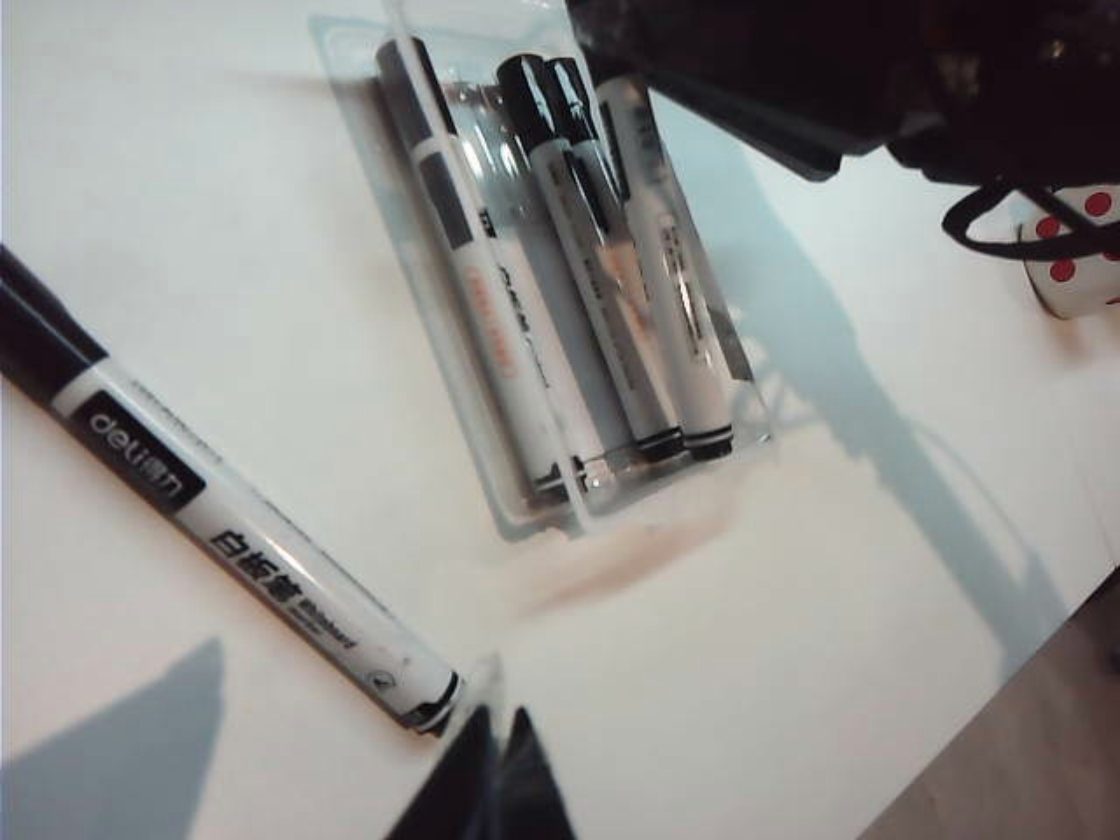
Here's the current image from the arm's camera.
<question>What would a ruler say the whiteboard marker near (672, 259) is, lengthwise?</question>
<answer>11.8 cm</answer>
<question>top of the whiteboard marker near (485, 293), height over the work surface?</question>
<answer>2.1 cm</answer>
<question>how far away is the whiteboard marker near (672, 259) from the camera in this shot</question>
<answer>24.1 cm</answer>
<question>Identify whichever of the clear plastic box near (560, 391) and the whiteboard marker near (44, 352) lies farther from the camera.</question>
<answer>the clear plastic box</answer>
